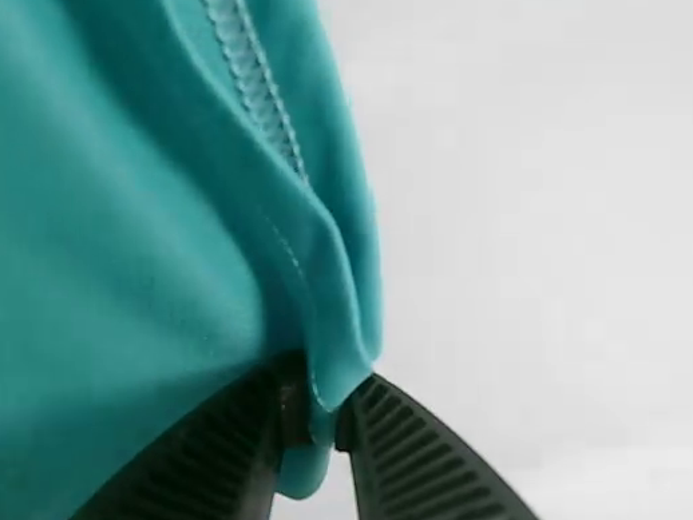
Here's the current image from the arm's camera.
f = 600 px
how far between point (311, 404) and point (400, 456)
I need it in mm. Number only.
32
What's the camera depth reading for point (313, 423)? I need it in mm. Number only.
128
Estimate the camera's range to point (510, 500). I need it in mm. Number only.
88
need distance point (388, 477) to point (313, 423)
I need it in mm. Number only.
36
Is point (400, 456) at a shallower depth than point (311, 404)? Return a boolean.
True
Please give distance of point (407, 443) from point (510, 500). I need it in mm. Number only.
20
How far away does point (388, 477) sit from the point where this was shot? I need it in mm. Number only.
94
